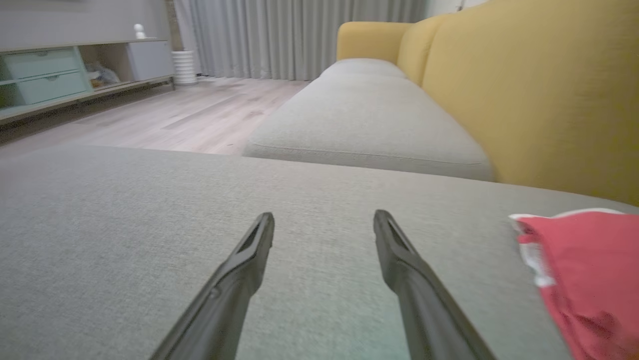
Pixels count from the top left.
The surface at (x=422, y=222) and the surface at (x=124, y=155): distance (meters)? Format: JSON
=> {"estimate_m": 0.442}
The surface at (x=94, y=137) and the surface at (x=205, y=13): distance (meters)? Format: JSON
=> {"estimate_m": 2.760}
The surface at (x=96, y=67) and the surface at (x=432, y=115): distance (meters)? Format: JSON
=> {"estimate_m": 2.794}
Please compare the surface at (x=124, y=155) and the surface at (x=432, y=115) and say which is nearer to the camera. Format: JSON
=> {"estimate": "surface at (x=124, y=155)"}
Tell me how far into the scene the surface at (x=94, y=137) sits, measured from the camera. Answer in meters. Format: JSON
=> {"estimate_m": 1.491}
